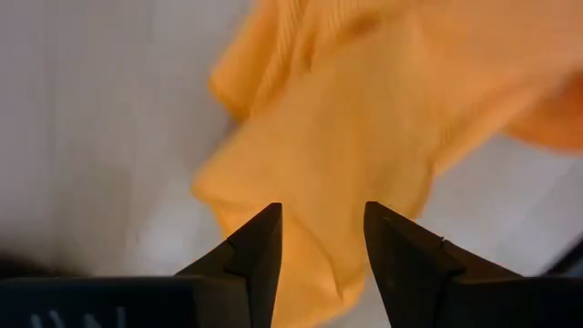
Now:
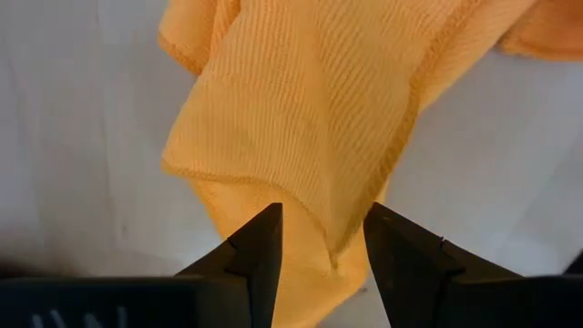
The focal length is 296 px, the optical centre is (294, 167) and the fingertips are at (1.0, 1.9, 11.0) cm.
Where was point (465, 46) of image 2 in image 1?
[470, 133]
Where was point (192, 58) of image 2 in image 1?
[237, 104]
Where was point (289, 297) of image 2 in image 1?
[291, 304]
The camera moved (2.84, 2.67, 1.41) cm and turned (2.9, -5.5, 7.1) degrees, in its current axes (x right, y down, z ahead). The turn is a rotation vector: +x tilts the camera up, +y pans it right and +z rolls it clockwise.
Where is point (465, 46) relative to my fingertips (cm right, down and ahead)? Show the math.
In image 1: (470, 133)
Lens distortion: small
With the camera's turn undone = (470, 133) rotated by (-2.9, 5.5, -7.1) degrees = (504, 122)
Shift in y = 122 − 46 = 76 px
Pixels from centre = 122 − 167 = -45 px
Depth = (focal length × move down − pixels from centre × move ahead) ÷ shift = (296 × 2.67 − (-45) × 1.41) ÷ 76 = (790.32 − (-63.45)) ÷ 76 = 853.77 ÷ 76 = 11.2 cm
Right of the camera = (x − centre x) × depth ÷ focal length = (465 − 294) × 11.2 ÷ 296 = 6.5 cm
Down from the camera = (y − centre y) × depth ÷ focal length = (46 − 167) × 11.2 ÷ 296 = -4.6 cm
From the fingertips = (right, down, depth) − fingertips = (6.5, -4.6, 11.2) − (1.0, 1.9, 11.0) = (5.5, -6.5, 0.2) cm
Would closing now pinch that exact spot? no
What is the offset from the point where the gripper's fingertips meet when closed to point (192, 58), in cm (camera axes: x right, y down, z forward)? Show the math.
In image 1: (237, 104)
Lens distortion: small
With the camera's turn undone = (237, 104) rotated by (-2.9, 5.5, -7.1) degrees = (260, 126)
Shift in x = 260 − 192 = 68 px
Pixels from centre = 260 − 294 = -34 px
Depth = (focal length × move right − pixels from centre × move ahead) ÷ shift = (296 × 2.84 − (-34) × 1.41) ÷ 68 = (840.64 − (-47.94)) ÷ 68 = 888.58 ÷ 68 = 13.1 cm
Right of the camera = (x − centre x) × depth ÷ focal length = (192 − 294) × 13.1 ÷ 296 = -4.5 cm
Down from the camera = (y − centre y) × depth ÷ focal length = (58 − 167) × 13.1 ÷ 296 = -4.8 cm
From the fingertips = (right, down, depth) − fingertips = (-4.5, -4.8, 13.1) − (1.0, 1.9, 11.0) = (-5.5, -6.7, 2.1) cm
Would closing now pinch that exact spot? no
